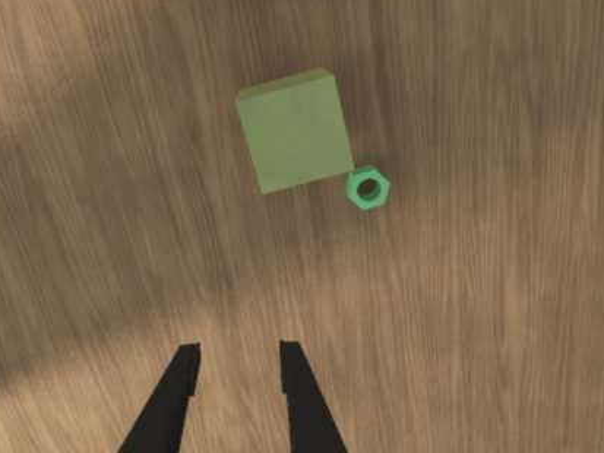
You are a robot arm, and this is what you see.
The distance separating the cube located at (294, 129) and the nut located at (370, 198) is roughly 9.5 centimeters.
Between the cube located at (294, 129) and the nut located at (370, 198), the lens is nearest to the cube.
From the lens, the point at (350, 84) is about 31.1 centimeters away.
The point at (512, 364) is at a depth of 41.2 centimeters.
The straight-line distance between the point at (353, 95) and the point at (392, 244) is 11.5 centimeters.
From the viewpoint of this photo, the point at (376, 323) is 38.5 centimeters away.
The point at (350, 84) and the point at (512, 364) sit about 27.0 centimeters from each other.
